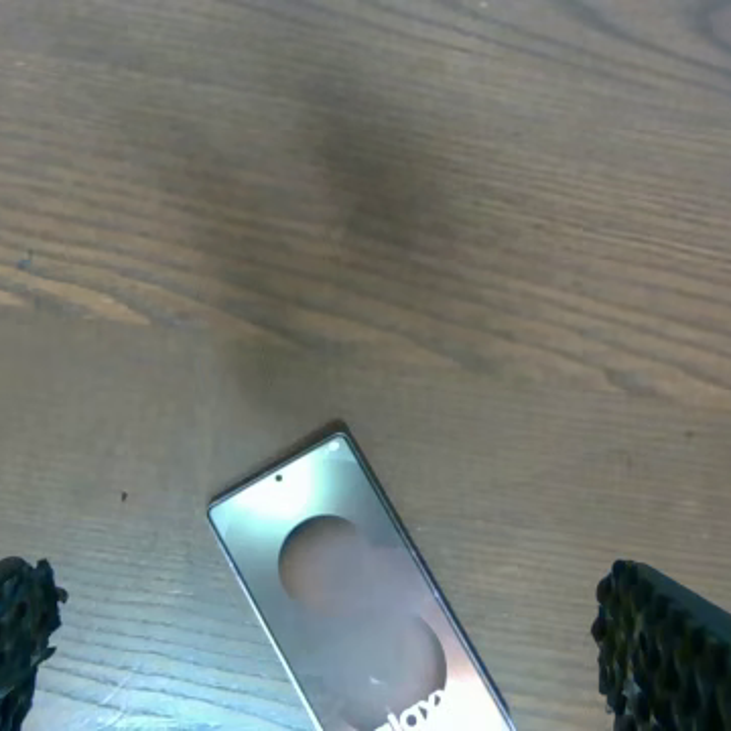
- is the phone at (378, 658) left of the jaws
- Nope
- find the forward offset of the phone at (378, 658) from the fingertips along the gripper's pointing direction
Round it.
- Around 15 centimetres forward.
